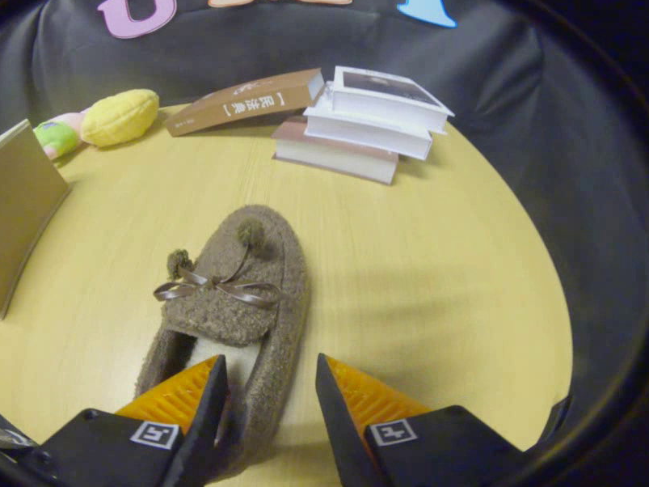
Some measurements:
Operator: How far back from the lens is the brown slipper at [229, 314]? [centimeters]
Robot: 14.2
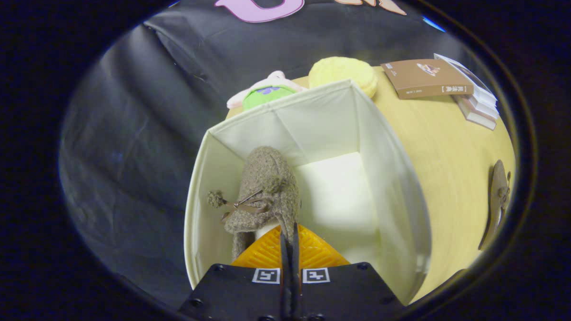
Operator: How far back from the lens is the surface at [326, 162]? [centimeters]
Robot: 26.5
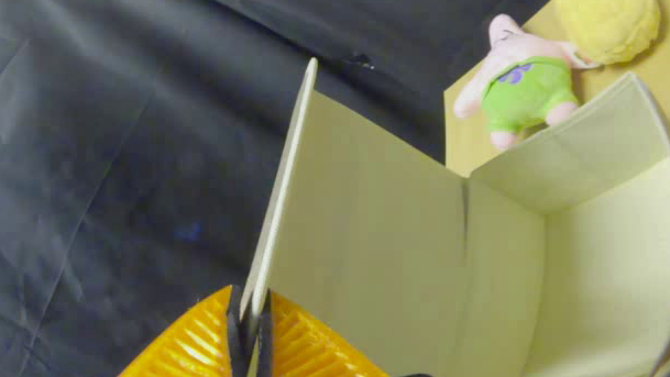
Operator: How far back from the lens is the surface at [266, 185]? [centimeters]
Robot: 72.4
